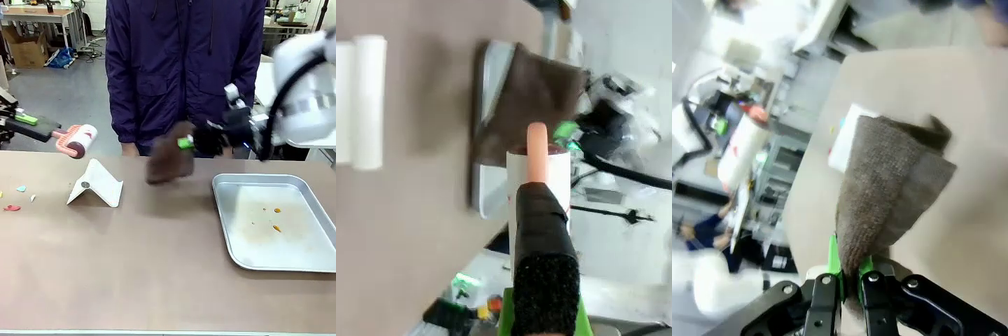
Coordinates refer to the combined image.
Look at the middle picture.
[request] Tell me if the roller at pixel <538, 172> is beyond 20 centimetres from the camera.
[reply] No
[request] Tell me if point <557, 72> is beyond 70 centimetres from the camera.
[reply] No
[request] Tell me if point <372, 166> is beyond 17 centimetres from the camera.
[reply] Yes
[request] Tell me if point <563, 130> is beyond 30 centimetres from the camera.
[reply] Yes
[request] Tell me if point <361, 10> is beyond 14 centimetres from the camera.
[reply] Yes
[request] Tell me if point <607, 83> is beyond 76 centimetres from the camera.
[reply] No
